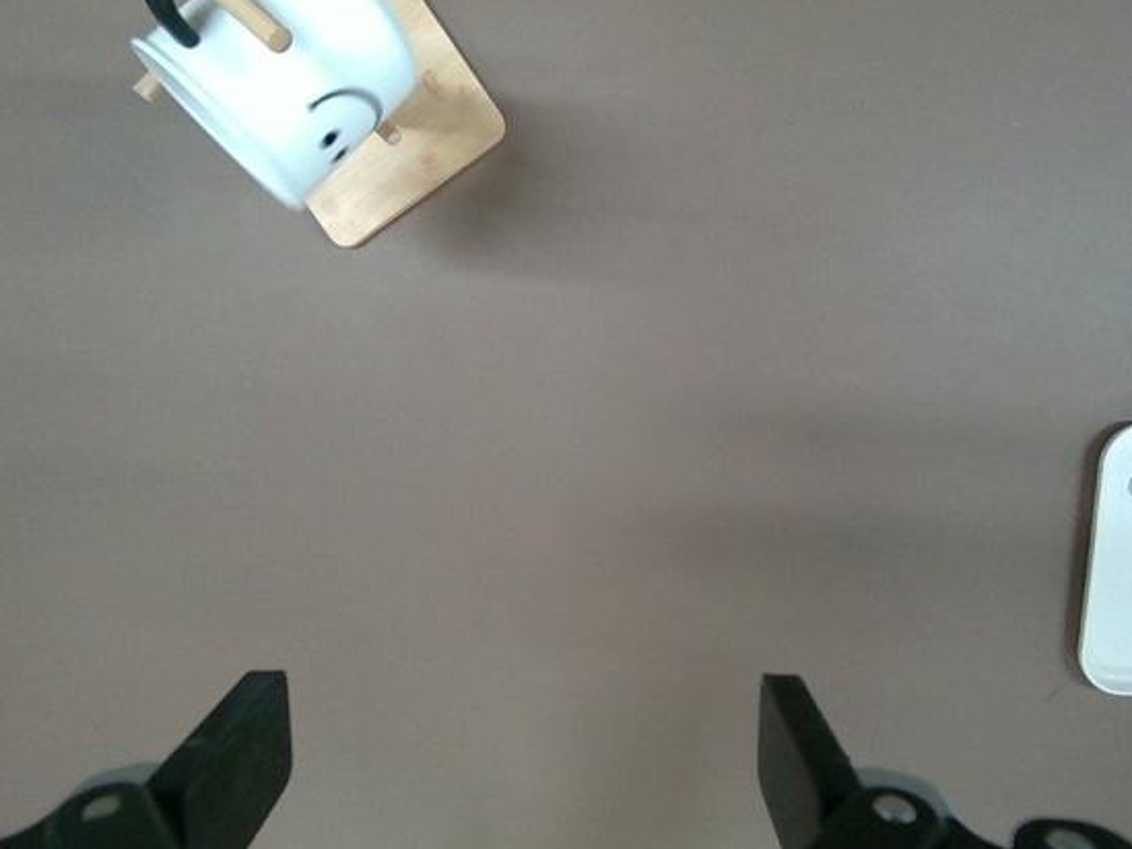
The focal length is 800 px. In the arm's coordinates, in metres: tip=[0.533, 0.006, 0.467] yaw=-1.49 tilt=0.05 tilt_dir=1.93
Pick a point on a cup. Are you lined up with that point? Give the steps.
Cup: at (295, 108)
Where the gripper would land: (590, 432)
Error right in the picture ≈ -0.112 m
Error up in the picture ≈ 0.174 m
Picture right, in the arm's axes = (cos(yaw), sin(yaw)) = (cos(-1.49), sin(-1.49)) = (0.081, -0.997)
Picture up, in the arm's axes = (-sin(yaw), cos(yaw)) = (0.997, 0.081)
Move = error right × picture right + error up × picture up = -0.112 × (0.081, -0.997) + 0.174 × (0.997, 0.081) = (0.164, 0.126) m
Target = tip + move = (0.533, 0.006) + (0.164, 0.126) = (0.697, 0.132) m
Length of the move = √(0.164² + 0.126²) = 0.207 m
Lined up (within 0.02 m)? 0.207 ≥ 0.02, so no
